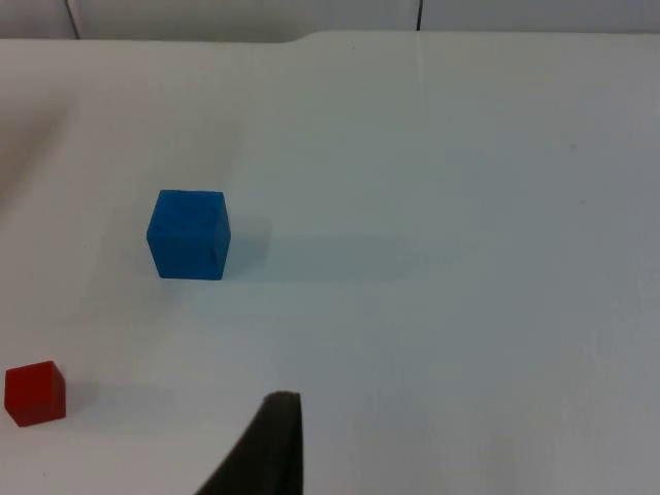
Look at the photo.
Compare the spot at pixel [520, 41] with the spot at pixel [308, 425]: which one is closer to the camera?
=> the spot at pixel [308, 425]
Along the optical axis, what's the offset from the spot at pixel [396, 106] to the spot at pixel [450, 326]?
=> approximately -18cm
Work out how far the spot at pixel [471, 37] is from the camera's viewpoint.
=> approximately 73cm
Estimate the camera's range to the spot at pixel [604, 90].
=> approximately 67cm
